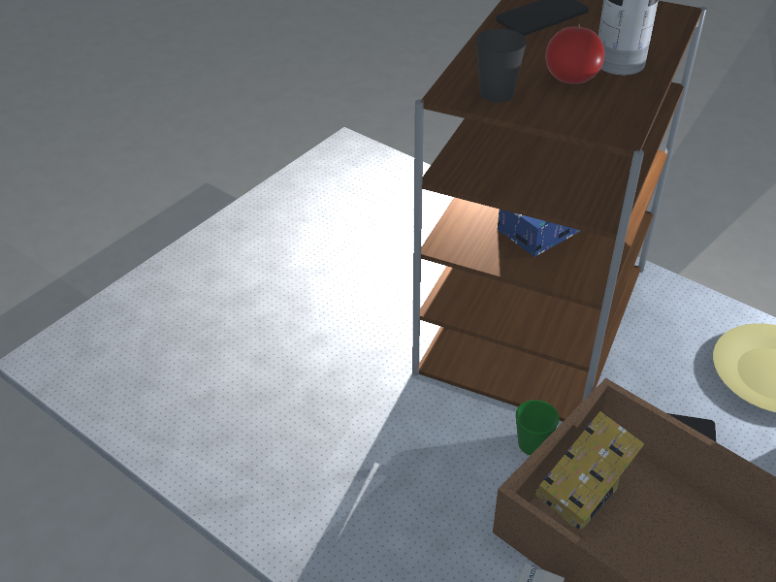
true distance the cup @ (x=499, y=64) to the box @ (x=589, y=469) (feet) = 2
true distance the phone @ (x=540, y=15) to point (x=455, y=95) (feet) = 1
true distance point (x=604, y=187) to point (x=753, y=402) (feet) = 2
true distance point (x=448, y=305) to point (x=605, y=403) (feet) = 1
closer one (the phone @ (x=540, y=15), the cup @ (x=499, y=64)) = cup
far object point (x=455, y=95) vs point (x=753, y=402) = point (x=753, y=402)
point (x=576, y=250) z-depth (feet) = 5
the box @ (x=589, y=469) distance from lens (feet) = 5
